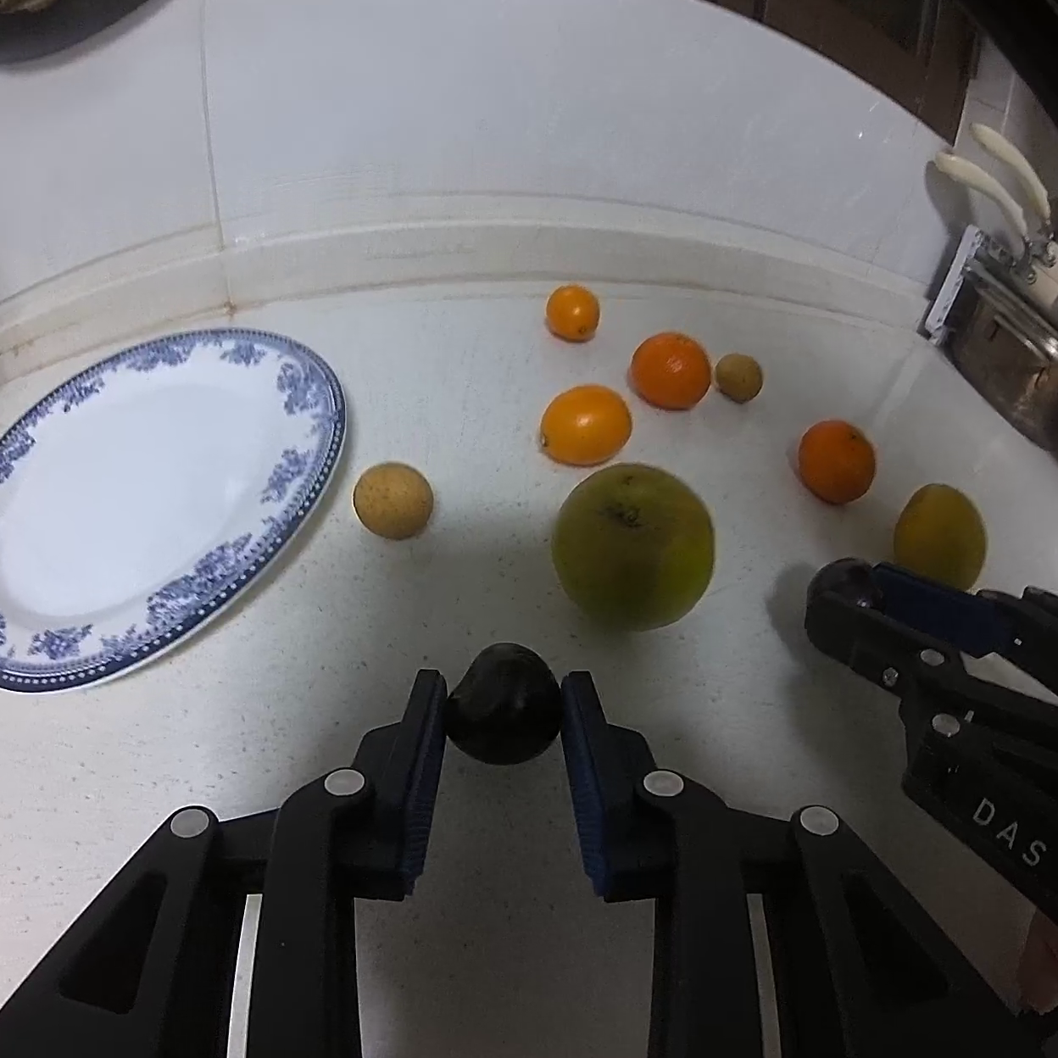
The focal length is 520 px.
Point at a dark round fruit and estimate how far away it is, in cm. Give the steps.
Position in the image: (501, 718)
Edge pixels: (475, 757), (541, 659)
Span in pixels = √((541 - 475)² + (757 - 659)²) = 118 px
Actual span ≈ 2.7 cm
Depth = focal length · actual span / span in pixels = 520 · 2.7 / 118 = 11.9 cm
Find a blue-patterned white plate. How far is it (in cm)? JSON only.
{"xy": [153, 485], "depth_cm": 18.4}
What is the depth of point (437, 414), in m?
0.226
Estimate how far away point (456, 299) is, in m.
0.305
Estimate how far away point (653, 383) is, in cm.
23.2
